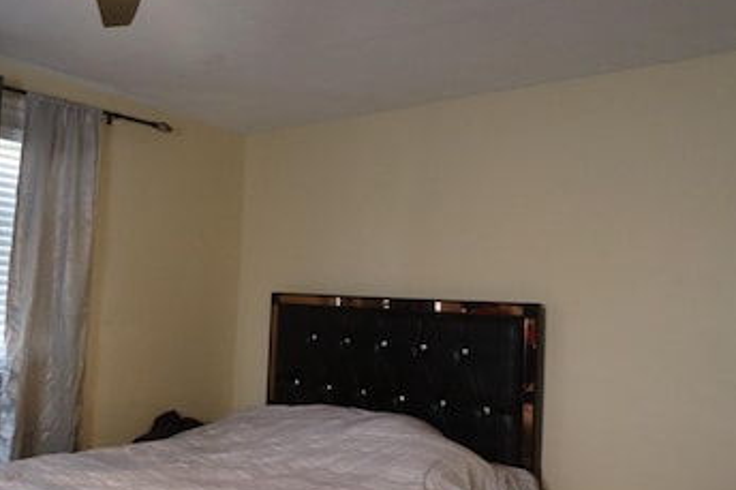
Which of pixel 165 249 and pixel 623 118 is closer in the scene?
pixel 623 118

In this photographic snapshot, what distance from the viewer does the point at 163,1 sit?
6.56 feet

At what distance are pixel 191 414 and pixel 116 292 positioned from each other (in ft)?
2.73

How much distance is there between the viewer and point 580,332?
8.46ft

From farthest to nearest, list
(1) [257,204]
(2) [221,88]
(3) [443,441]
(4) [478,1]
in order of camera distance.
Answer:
(1) [257,204] > (2) [221,88] > (3) [443,441] > (4) [478,1]

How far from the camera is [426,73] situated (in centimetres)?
266

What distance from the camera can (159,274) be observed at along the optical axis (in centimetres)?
316

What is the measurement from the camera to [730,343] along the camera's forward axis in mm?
2318

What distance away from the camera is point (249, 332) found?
3.55m

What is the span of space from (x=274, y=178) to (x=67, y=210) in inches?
48.8

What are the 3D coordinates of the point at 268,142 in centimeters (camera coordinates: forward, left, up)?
(361, 61, 62)

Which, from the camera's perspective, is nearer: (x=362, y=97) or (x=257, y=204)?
(x=362, y=97)

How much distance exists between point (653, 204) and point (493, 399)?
3.26 feet

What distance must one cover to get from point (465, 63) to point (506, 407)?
1.42m

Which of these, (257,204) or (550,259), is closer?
(550,259)

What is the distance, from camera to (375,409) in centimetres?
286

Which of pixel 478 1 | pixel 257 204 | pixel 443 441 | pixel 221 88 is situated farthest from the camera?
pixel 257 204

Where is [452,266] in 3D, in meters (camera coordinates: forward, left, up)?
(2.91, -0.38, -0.10)

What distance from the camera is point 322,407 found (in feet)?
9.14

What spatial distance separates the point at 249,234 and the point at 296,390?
1024 mm

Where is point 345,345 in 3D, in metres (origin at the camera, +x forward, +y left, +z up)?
(2.99, 0.12, -0.49)

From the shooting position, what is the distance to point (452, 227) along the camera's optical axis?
293 centimetres

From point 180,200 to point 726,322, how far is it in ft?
8.39
